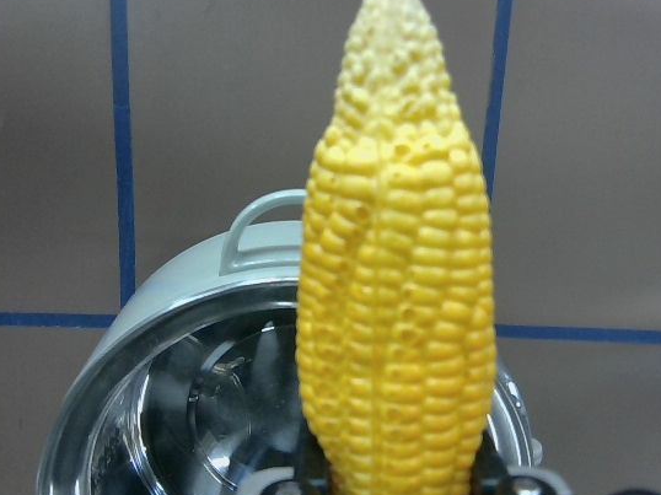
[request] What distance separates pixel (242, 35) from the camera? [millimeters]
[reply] 354 millimeters.
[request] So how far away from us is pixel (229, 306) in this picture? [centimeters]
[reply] 26.2 centimeters.
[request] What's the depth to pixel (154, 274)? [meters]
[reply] 0.359 meters.
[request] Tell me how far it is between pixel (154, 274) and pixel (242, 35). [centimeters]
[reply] 16.0 centimeters.
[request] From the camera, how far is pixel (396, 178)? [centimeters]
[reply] 11.2 centimeters.
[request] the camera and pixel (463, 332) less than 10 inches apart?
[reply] Yes.
